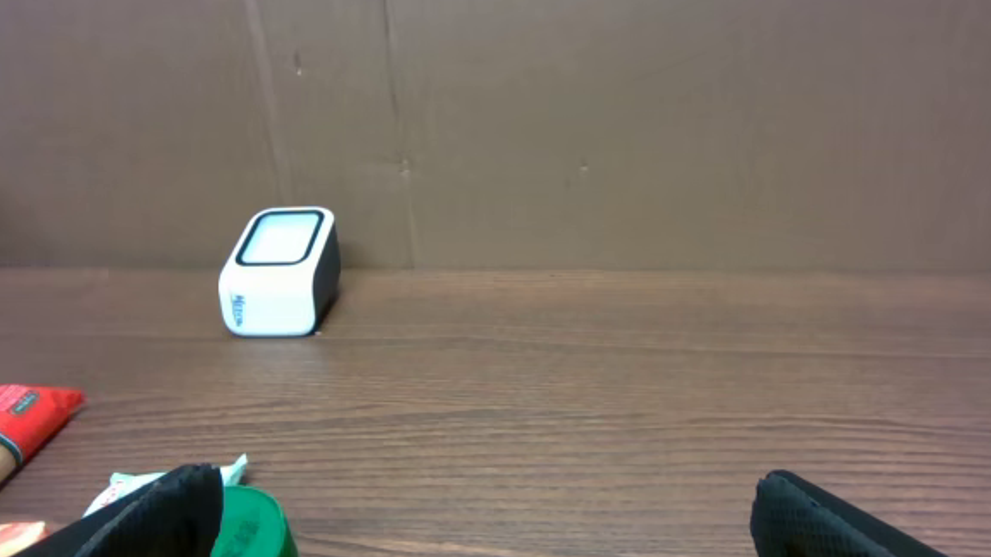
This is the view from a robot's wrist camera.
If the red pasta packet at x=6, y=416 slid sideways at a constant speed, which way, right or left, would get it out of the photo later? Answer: Right.
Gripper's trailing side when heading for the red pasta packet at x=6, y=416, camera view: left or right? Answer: Right.
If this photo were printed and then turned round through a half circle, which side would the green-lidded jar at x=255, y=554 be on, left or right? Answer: Right.
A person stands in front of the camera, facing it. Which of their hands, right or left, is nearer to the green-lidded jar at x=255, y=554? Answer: Right.
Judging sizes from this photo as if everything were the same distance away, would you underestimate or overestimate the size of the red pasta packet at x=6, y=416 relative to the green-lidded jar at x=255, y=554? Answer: Underestimate.
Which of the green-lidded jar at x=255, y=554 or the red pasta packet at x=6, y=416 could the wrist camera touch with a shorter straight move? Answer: The green-lidded jar.
